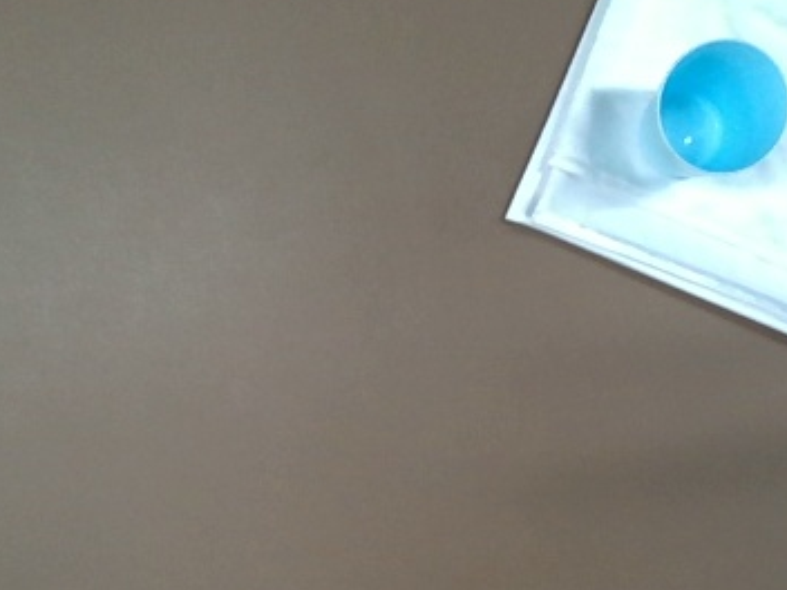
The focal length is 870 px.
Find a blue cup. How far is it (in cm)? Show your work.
Location: (721, 106)
Opposite edges: (703, 171), (729, 42)
Span in the image = √((729 - 703)² + (171 - 42)²) = 132 px
Actual span ≈ 7.3 cm
Depth = focal length × actual span / span in the image = 870 × 7.3 / 132 = 48.1 cm
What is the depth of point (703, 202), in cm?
57.8
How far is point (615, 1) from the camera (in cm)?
56.2
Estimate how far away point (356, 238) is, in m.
0.583
